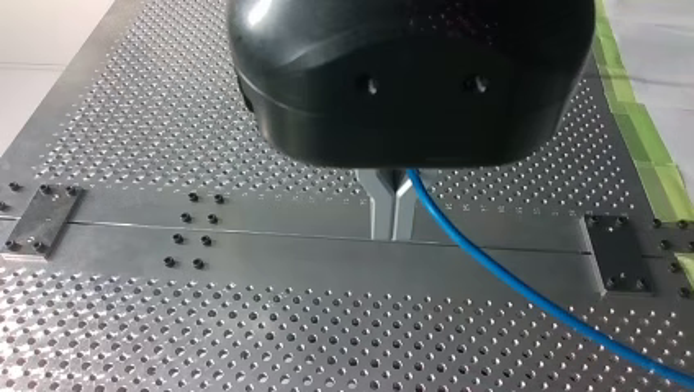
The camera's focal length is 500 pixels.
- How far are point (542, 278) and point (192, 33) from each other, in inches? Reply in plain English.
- The distance is about 25.3 inches.
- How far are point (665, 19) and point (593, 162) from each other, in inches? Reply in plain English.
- The distance is about 17.2 inches.
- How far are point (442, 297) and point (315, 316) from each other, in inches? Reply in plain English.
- The distance is about 5.1 inches.
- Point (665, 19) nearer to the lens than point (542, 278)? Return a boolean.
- false
